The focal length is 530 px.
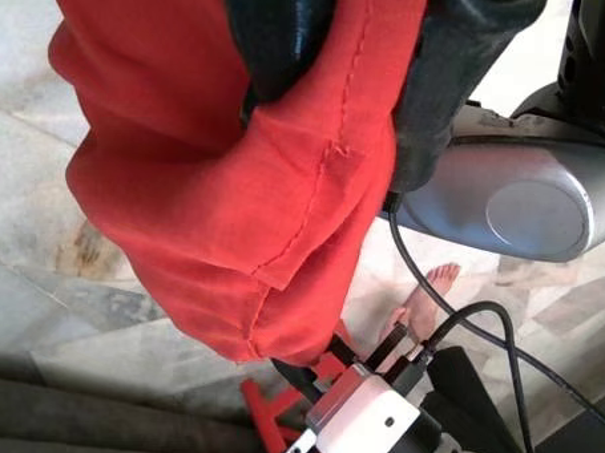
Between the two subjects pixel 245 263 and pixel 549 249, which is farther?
pixel 549 249

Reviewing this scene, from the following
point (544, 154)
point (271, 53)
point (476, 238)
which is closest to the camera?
point (271, 53)

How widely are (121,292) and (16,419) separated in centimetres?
28.3

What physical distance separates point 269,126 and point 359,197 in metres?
0.017

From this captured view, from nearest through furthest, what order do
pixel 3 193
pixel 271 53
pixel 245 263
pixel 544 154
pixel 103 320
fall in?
pixel 271 53 < pixel 245 263 < pixel 544 154 < pixel 3 193 < pixel 103 320

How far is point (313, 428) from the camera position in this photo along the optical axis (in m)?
0.280

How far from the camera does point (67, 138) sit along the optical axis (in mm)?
870

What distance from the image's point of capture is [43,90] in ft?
2.665

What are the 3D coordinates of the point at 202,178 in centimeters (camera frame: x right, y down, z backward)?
(-1.5, -0.7, -8.1)

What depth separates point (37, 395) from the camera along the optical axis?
1.061 metres

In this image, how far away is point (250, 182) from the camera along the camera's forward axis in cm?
7.3

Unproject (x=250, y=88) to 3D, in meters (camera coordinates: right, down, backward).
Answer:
(-0.007, -0.018, -0.069)

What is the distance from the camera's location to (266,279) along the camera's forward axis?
0.094 meters

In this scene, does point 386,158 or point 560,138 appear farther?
point 560,138

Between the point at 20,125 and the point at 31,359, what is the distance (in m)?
0.550

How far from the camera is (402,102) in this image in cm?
6.9

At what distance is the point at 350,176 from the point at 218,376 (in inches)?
54.59

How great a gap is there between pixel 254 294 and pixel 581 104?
260mm

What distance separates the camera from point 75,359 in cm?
118.5

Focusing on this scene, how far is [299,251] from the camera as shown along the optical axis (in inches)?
3.34

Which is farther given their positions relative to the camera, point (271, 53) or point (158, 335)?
point (158, 335)

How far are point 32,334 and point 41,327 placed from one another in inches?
0.95

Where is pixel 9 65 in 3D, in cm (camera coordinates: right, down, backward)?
(-42.8, -23.6, -77.7)
